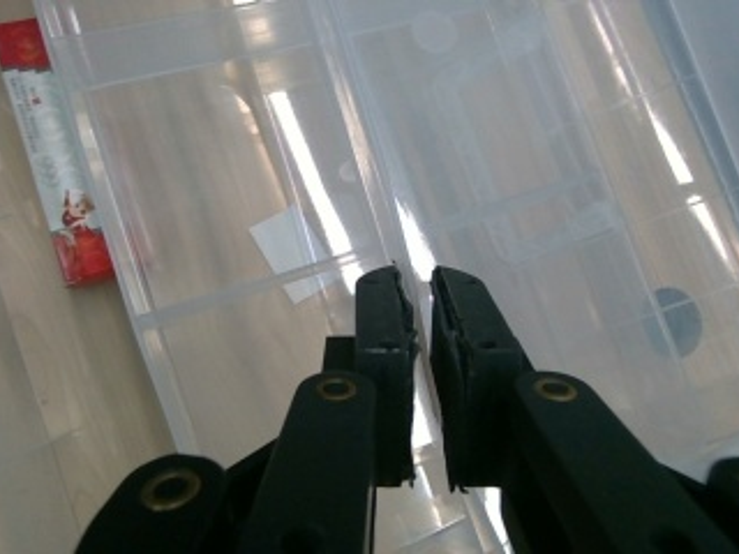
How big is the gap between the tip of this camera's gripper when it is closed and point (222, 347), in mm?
201

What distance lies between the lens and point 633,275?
0.341 m

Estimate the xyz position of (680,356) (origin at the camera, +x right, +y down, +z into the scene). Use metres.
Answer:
(0.207, 0.053, 0.333)

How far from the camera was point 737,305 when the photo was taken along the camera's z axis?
352 mm

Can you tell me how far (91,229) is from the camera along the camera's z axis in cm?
24.9

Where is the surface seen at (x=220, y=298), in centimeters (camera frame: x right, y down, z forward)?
(-8.7, 1.3, 29.2)

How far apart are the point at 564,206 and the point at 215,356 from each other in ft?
0.800

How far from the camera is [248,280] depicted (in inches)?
11.64

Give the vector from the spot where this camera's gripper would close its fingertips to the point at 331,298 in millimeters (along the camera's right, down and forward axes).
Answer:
(-32, 6, 184)

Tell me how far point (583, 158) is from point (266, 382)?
0.853 ft

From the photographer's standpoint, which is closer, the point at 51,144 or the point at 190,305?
the point at 51,144

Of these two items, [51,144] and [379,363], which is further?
[51,144]

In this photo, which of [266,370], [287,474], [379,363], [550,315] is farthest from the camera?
[550,315]

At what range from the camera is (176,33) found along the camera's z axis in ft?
1.001

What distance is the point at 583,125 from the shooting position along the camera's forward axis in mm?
355

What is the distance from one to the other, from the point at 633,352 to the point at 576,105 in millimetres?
177

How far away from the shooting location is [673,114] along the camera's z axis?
0.372m

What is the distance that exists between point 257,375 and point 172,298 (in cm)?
6.6

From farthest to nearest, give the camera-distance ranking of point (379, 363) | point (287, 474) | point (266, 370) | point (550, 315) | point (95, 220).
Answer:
point (550, 315)
point (266, 370)
point (95, 220)
point (379, 363)
point (287, 474)

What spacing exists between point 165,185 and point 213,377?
11.6cm

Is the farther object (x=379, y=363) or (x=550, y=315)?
(x=550, y=315)

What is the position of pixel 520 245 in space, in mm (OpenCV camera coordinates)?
(98, -20, 325)

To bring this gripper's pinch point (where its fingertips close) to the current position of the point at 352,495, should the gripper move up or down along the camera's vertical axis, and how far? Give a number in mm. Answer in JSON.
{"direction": "down", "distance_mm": 17}

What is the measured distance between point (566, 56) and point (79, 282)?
0.351 m

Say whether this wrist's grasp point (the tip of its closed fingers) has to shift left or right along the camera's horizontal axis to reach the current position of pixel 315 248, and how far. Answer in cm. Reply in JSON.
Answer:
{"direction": "left", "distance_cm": 4.2}

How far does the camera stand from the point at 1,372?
0.256 metres

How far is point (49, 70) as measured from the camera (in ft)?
0.841
